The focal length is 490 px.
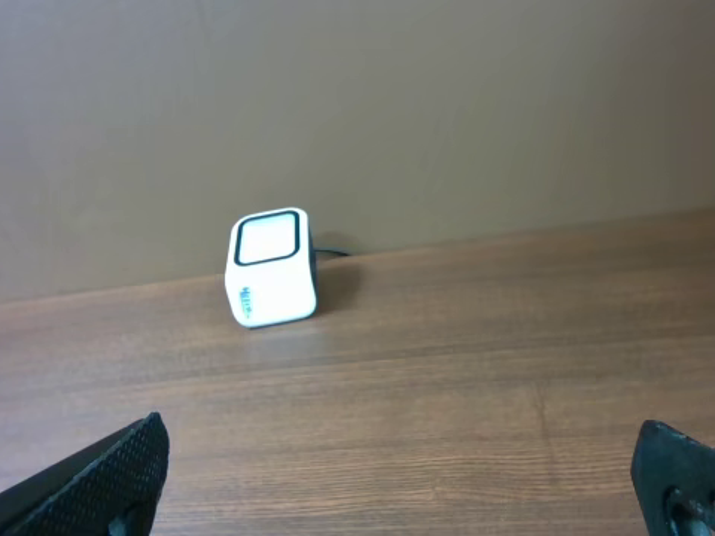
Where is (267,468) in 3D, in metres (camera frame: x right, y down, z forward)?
(-0.062, 0.141, 0.346)

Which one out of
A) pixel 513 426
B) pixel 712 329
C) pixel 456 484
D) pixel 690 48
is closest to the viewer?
pixel 456 484

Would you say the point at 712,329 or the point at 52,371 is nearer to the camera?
the point at 712,329

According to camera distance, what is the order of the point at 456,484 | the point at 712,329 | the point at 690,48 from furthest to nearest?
the point at 690,48 → the point at 712,329 → the point at 456,484

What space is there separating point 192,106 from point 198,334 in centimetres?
26.7

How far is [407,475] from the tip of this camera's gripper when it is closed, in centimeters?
24.1

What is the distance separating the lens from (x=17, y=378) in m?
0.538

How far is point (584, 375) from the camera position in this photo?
1.170 ft

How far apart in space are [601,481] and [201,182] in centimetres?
54.5

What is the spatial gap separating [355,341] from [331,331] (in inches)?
1.41

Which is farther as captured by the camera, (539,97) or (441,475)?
(539,97)

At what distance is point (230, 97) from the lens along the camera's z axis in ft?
1.889

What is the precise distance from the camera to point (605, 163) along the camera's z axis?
1.825 ft

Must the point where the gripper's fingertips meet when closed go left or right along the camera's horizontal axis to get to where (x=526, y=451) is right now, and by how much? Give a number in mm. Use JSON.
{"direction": "right", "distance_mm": 102}

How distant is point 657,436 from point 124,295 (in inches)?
27.61

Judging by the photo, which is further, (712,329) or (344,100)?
(344,100)

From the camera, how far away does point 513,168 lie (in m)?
0.573

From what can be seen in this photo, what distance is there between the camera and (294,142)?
591mm

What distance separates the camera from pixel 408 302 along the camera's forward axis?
20.05 inches

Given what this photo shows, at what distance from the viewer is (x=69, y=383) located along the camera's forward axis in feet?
1.662

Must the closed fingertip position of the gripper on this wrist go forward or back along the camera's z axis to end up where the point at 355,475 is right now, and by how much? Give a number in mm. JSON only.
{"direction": "forward", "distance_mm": 228}

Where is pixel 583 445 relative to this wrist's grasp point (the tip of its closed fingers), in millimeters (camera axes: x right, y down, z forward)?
(138, 81, 206)

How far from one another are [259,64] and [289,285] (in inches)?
10.01

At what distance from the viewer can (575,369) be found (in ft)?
1.193

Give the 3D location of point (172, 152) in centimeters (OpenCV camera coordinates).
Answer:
(-22.6, -14.2, 61.5)

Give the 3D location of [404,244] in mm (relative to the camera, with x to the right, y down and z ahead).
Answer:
(63, -31, 637)

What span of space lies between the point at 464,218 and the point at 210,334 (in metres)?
0.332
